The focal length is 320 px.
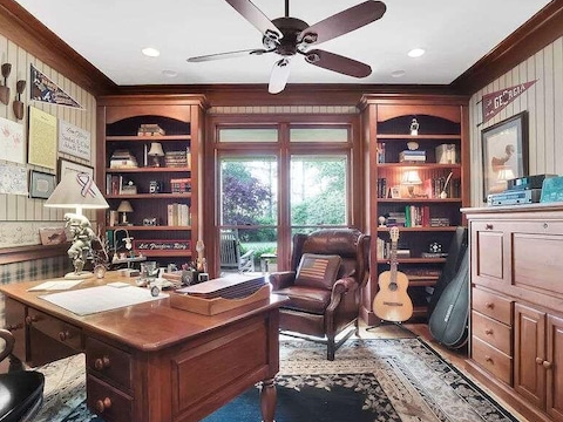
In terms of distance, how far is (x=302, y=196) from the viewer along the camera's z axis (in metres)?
3.87

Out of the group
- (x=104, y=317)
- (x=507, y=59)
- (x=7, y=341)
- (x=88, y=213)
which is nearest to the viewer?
(x=104, y=317)

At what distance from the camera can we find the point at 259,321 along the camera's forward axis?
1310 mm

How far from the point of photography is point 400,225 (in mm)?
3571

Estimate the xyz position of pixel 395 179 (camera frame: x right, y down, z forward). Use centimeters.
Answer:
(134, -36, 370)

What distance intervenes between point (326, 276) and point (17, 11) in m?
3.08

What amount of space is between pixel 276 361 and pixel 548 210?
1.54 m

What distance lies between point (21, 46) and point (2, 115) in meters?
0.61

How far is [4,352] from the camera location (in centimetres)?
136

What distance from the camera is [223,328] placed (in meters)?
1.13

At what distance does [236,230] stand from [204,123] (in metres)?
1.31

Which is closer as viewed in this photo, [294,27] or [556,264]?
[556,264]

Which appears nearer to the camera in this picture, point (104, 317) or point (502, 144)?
point (104, 317)

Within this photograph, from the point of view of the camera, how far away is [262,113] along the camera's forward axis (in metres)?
3.83

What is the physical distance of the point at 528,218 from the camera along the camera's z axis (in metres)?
1.70

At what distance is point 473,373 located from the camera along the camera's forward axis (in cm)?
215

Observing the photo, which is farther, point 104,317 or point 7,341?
point 7,341

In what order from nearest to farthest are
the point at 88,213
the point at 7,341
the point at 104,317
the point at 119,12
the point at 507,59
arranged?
the point at 104,317 → the point at 7,341 → the point at 119,12 → the point at 507,59 → the point at 88,213

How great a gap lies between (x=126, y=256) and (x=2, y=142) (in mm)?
1424

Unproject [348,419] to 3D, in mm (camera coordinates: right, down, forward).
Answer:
(380, 1168, 1722)

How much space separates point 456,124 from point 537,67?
1.11 m

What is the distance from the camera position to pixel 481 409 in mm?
1768

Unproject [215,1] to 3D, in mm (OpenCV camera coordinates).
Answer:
(-452, -1437, 2276)
